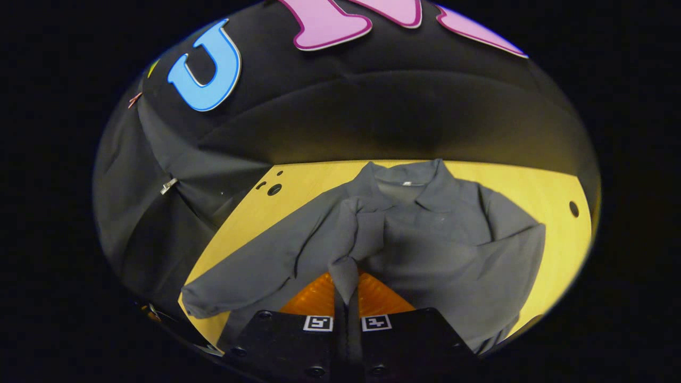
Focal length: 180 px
Please report the distance between the lens and the spot at <447, 259>. Give it in meters.
=> 0.190m
How far is the table at <250, 212> from where the picture was taken (meters)?
=> 0.486m
Report the depth value at the spot at <233, 271>. Give it in meters.
=> 0.265m
What's the z-distance of the shirt at <425, 240> from the camera (meters)?
=> 0.227m
How far back from the lens is the spot at <258, 153> (meters)?
=> 0.507m
What's the depth to the spot at <475, 206> (meters)?
=> 0.237m
